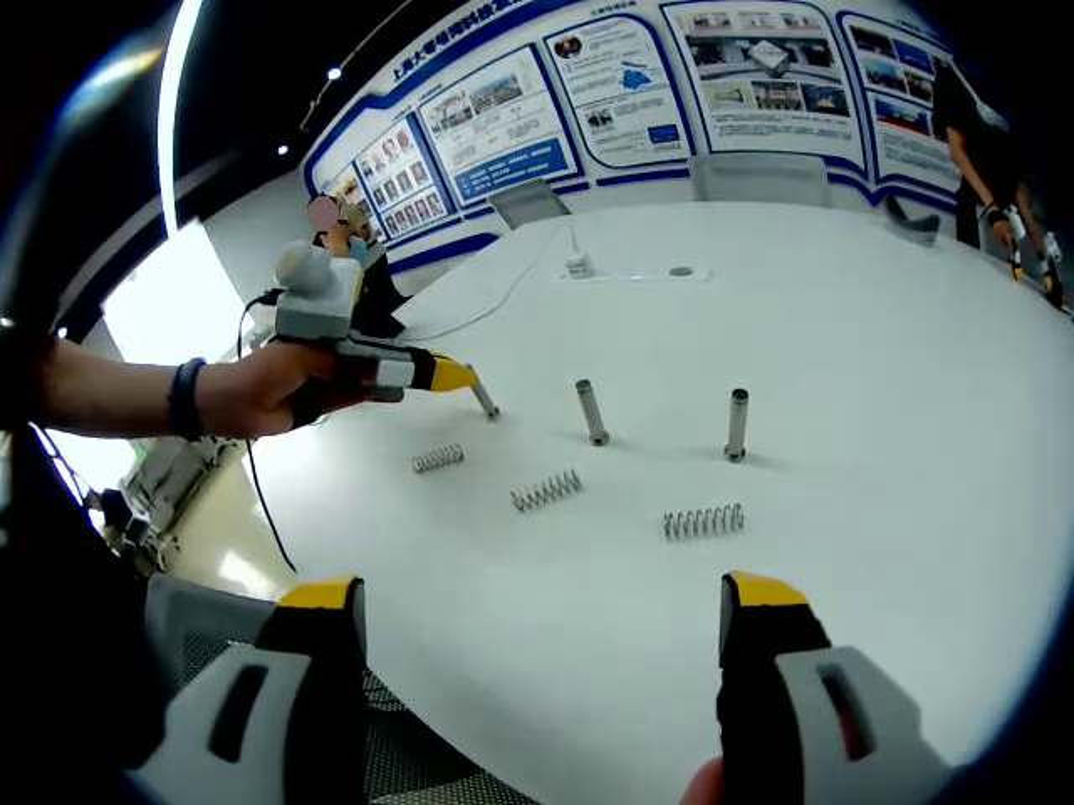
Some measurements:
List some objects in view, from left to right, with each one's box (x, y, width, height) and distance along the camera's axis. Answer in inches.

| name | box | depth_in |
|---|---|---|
| framed wall poster | [321, 164, 62, 76] | 113.9 |
| framed wall poster | [354, 116, 97, 124] | 100.7 |
| metal spring | [413, 444, 52, 31] | 12.9 |
| gray office chair | [490, 178, 81, 52] | 61.0 |
| metal spring | [510, 470, 72, 42] | 10.4 |
| metal cylindrical pin | [576, 379, 35, 67] | 11.0 |
| metal spring | [663, 503, 82, 39] | 7.8 |
| gray office chair | [690, 153, 142, 55] | 28.9 |
| metal cylindrical pin | [725, 389, 23, 74] | 8.8 |

